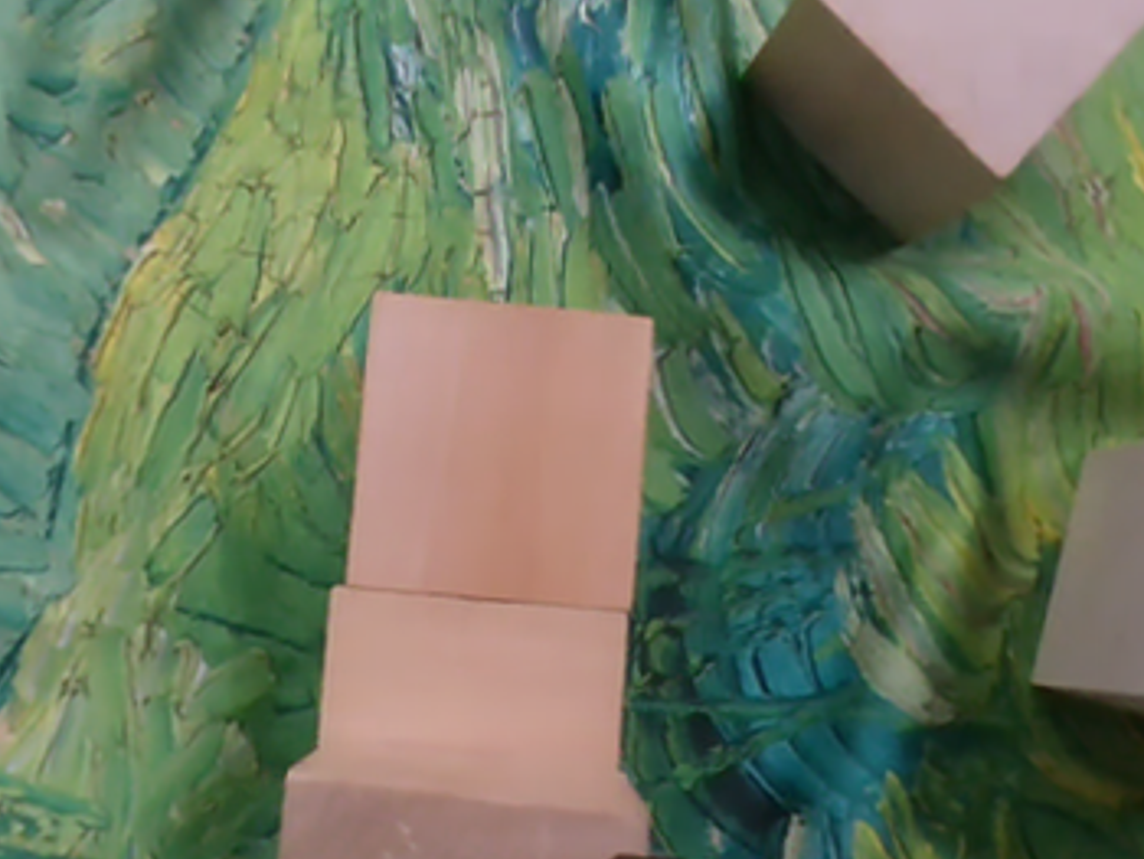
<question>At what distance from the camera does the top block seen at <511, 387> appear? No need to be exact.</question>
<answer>30cm.</answer>
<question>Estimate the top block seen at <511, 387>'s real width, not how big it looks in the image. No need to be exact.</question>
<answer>6cm.</answer>
